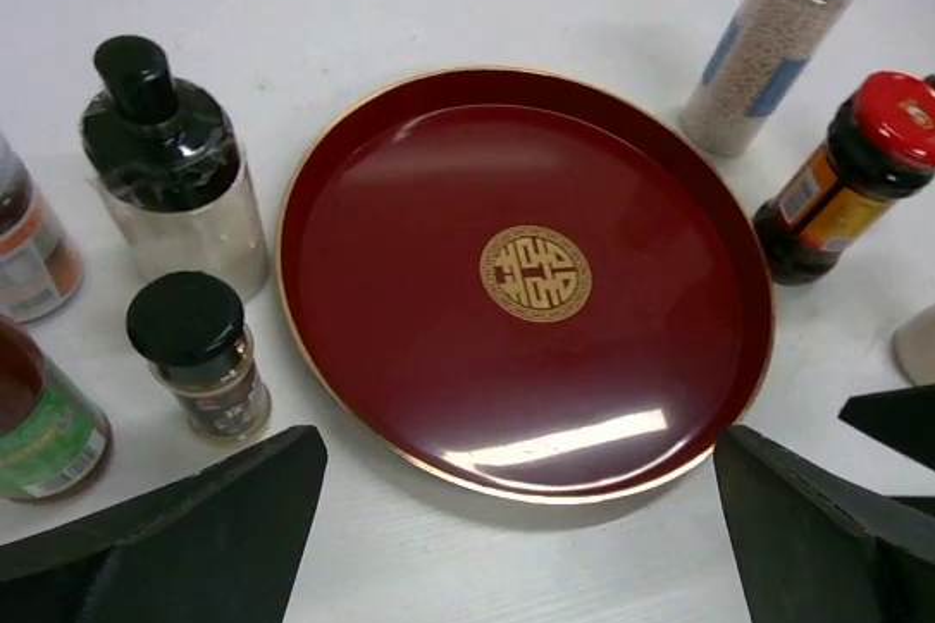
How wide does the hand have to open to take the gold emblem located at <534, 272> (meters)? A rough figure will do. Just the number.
0.07

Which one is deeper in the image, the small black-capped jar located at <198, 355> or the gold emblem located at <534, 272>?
gold emblem

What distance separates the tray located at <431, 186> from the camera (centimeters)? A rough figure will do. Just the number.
43

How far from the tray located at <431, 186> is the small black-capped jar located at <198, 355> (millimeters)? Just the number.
222

